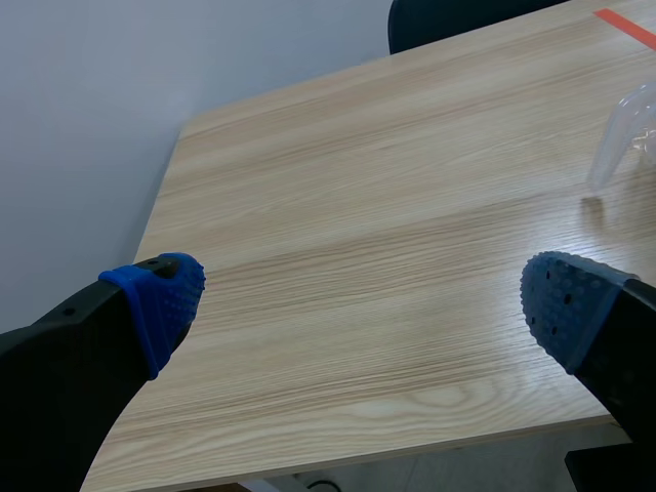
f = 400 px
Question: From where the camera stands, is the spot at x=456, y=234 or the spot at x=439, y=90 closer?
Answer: spot at x=456, y=234

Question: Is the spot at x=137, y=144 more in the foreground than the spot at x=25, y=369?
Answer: No.

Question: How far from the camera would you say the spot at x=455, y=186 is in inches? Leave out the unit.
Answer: 16.3

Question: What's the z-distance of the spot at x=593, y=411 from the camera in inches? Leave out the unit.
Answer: 9.8

